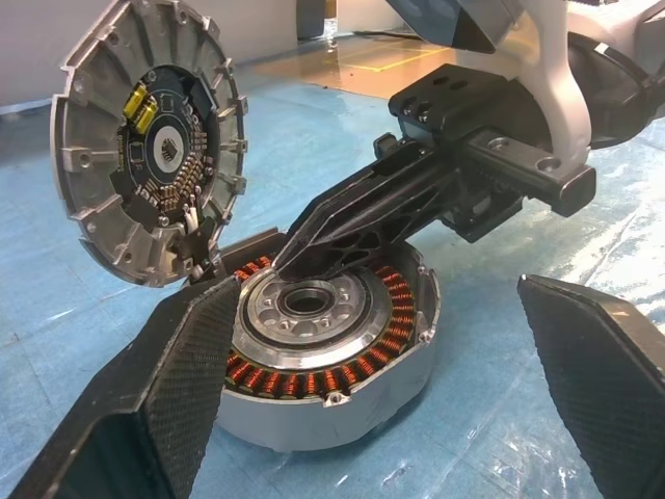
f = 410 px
Prompt: Can you see whether pixel 333,278 or the point @ 145,140 is farther from the camera?
Response: Looking at pixel 333,278 and the point @ 145,140, the one further back is pixel 333,278.

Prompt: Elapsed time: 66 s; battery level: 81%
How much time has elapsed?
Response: 66 seconds

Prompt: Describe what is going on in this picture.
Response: A round, opened motor-like device sits on a blue surface, with its cover tilted up to show a circuit board. A black and white robotic arm or tool reaches over it from the upper right. Two dark gripper fingers frame the view at the lower left and right.

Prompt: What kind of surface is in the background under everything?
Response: A shiny light blue floor or sheet

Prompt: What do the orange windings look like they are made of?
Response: They look like they are made of copper wire.

Prompt: I'd like the distance from the camera to pixel 612,376.
Response: The distance between the lens and pixel 612,376 is 0.069 m.

